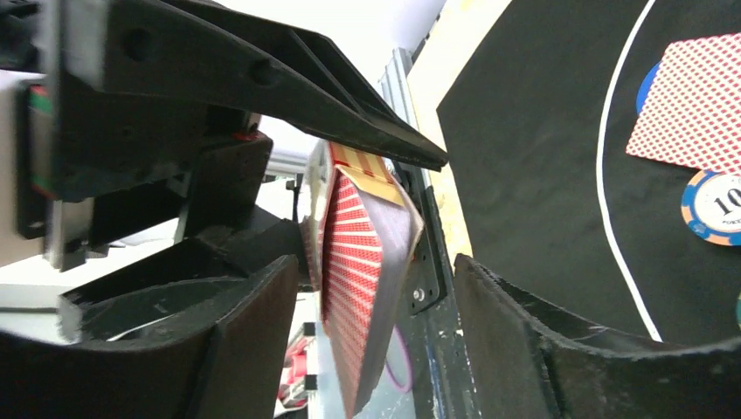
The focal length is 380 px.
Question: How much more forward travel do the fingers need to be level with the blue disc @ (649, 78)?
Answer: 12.5 cm

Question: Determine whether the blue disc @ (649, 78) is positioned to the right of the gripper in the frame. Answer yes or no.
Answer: yes

